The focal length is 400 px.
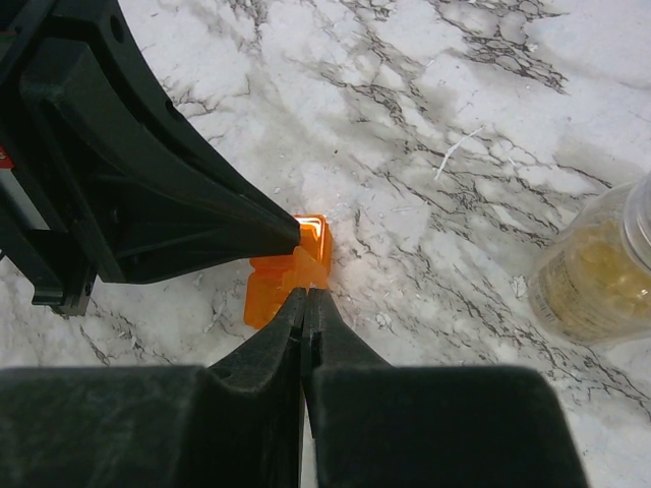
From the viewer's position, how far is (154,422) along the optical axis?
0.103ft

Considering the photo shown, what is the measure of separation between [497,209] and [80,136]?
0.185 meters

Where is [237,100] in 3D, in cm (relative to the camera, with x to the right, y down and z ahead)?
(-6.0, -9.8, 26.8)

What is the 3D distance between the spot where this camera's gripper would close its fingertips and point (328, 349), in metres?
0.062

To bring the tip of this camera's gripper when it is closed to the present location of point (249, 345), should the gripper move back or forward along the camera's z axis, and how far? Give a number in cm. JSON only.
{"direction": "back", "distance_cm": 5.8}

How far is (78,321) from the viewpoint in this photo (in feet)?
0.782

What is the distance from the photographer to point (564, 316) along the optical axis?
159mm

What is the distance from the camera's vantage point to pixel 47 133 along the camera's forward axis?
0.103 m

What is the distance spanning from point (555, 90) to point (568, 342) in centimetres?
13.8

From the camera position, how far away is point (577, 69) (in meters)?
0.223

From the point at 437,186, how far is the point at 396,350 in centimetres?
9.0

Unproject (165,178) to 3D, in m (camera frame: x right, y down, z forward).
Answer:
(-0.054, -0.023, 0.133)

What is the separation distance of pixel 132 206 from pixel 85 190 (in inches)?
1.12

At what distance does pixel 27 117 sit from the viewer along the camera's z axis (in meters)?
0.099

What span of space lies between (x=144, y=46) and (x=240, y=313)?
0.230 metres

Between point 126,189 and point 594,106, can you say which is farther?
point 594,106

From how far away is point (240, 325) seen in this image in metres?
0.216

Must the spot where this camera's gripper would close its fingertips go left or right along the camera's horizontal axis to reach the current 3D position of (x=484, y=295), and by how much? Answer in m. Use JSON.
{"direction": "right", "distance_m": 0.083}

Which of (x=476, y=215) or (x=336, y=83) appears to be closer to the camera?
(x=476, y=215)

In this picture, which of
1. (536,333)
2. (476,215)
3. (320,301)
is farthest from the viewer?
(476,215)

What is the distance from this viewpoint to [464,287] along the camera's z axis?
19.8cm

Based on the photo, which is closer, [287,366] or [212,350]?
[287,366]

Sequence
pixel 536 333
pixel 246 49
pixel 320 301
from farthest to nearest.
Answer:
pixel 246 49, pixel 536 333, pixel 320 301

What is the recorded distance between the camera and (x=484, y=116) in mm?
226

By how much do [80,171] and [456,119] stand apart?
191 mm

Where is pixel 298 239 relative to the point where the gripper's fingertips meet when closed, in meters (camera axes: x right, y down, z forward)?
(-0.007, -0.021, 0.040)

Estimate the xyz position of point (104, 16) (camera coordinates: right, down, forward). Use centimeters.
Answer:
(-6.5, -6.6, 11.5)
